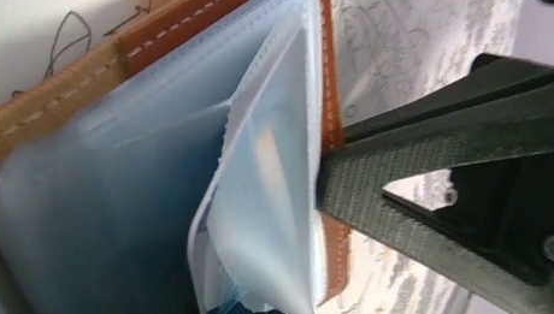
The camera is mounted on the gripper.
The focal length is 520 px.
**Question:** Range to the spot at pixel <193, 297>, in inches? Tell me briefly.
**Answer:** Roughly 3.6 in from the viewpoint.

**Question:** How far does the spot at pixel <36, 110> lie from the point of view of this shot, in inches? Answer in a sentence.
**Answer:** I'd estimate 2.4 in.

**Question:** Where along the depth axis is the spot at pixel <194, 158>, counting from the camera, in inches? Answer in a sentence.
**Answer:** It's roughly 3.2 in from the lens.

